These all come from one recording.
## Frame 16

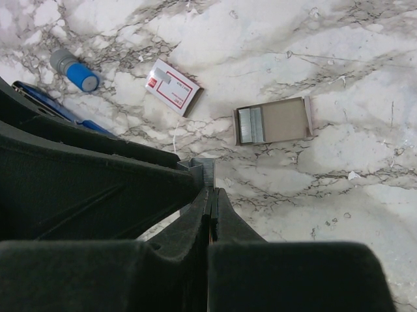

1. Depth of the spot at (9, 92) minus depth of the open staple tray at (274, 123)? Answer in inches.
-5.3 inches
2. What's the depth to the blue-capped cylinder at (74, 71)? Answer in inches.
14.7 inches
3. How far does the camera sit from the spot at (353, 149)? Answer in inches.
9.9 inches
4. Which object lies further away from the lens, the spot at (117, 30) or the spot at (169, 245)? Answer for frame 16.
The spot at (117, 30)
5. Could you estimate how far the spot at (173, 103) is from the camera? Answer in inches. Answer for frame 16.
12.8 inches
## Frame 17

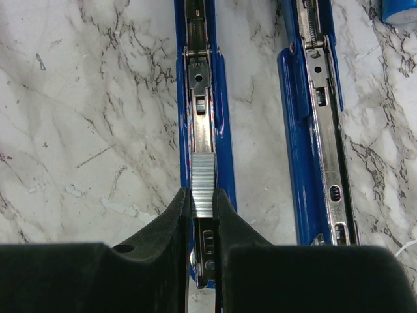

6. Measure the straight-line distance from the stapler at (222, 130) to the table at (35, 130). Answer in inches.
5.2 inches
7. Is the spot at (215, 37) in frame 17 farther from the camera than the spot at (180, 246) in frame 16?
Yes
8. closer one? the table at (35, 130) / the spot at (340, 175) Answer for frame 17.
The spot at (340, 175)
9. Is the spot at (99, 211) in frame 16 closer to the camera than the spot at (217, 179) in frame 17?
Yes
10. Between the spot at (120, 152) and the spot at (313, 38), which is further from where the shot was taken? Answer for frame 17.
The spot at (120, 152)
